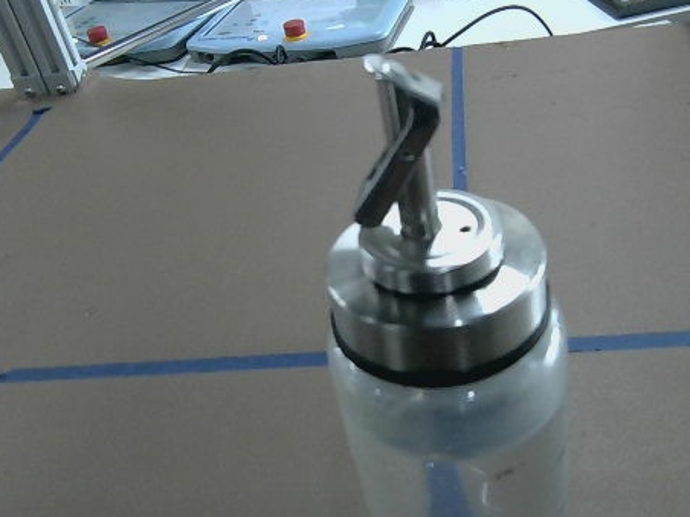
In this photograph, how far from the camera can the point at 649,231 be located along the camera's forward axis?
411 mm

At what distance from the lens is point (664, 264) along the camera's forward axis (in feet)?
1.27

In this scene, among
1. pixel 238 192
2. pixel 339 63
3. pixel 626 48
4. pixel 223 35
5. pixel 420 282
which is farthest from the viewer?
pixel 223 35

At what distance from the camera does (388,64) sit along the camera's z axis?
13.4 cm

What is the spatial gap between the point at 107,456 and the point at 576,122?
0.39 m

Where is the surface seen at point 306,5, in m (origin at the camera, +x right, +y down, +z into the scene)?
(-0.057, -0.378, 1.057)

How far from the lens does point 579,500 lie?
11.16 inches

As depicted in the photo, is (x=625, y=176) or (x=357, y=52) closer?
(x=625, y=176)

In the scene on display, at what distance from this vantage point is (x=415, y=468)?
0.16 m

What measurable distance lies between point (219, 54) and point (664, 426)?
0.81 metres

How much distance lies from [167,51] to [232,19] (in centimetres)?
11.4

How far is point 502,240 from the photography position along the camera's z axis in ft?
0.50

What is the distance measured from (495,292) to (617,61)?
524mm

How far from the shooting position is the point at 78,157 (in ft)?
2.00

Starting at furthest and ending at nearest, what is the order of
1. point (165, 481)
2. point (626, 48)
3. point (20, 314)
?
1. point (626, 48)
2. point (20, 314)
3. point (165, 481)

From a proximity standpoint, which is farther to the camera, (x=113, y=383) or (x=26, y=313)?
(x=26, y=313)

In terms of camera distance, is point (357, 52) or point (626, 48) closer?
point (626, 48)

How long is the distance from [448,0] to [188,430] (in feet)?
2.95

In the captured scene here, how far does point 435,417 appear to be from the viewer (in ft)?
0.50

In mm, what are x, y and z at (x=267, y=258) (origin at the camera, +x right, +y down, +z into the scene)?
(-49, 0, 452)

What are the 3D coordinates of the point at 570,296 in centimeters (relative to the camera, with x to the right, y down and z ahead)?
(12.3, 2.1, 37.9)

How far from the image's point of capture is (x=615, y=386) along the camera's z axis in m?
0.33
